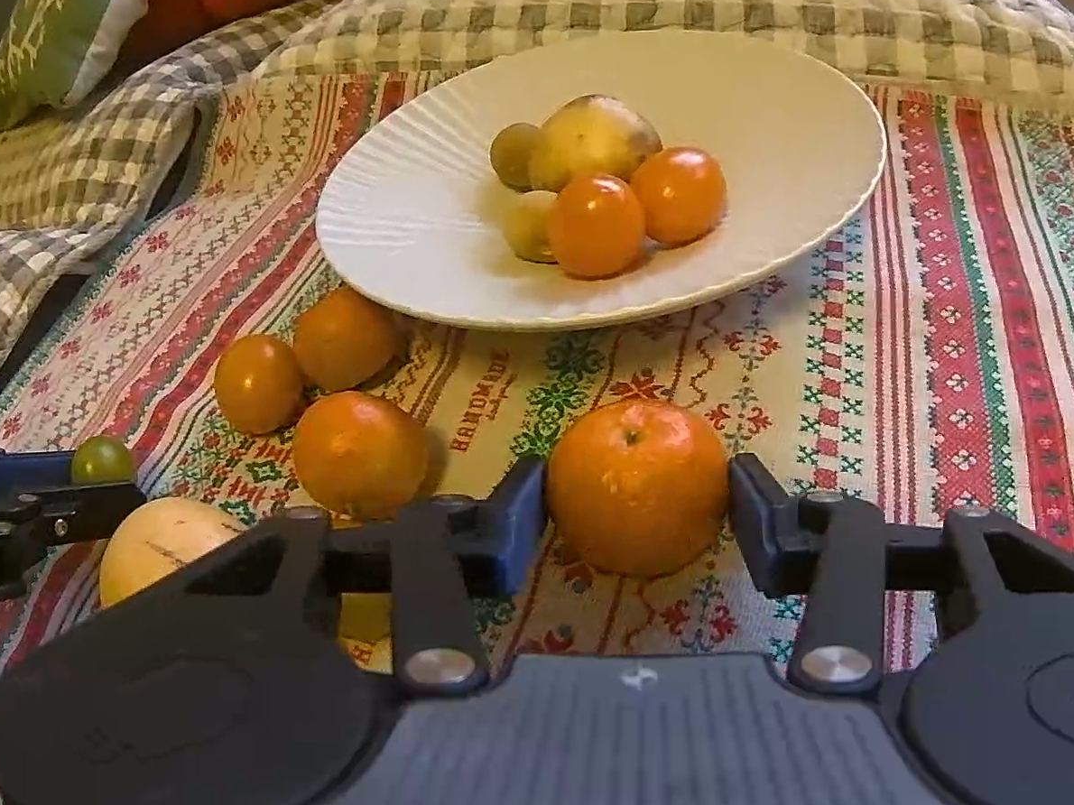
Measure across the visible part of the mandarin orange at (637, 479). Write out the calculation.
True span ~ 3.7 cm
Opposite edges: (632, 576), (643, 396)
Apparent span = sqrt((643 - 632)**2 + (576 - 396)**2) = 180 px
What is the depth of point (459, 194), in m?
0.273
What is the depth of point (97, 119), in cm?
35.5
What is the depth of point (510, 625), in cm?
15.3
